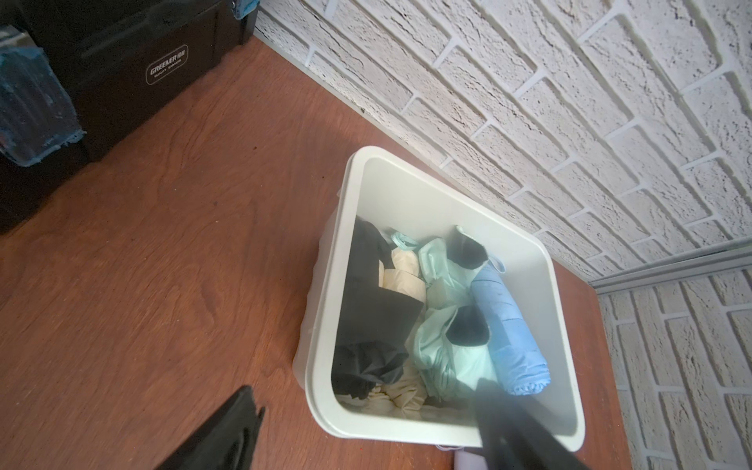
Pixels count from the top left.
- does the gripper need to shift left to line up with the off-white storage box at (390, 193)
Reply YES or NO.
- NO.
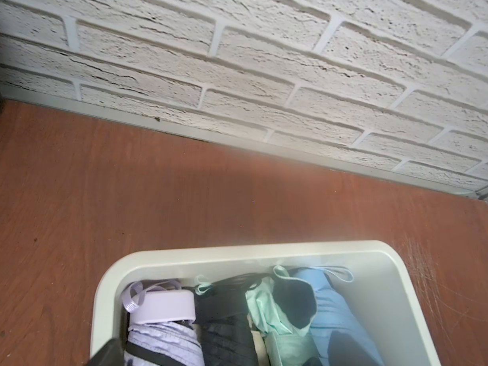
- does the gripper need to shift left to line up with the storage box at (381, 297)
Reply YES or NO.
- NO.
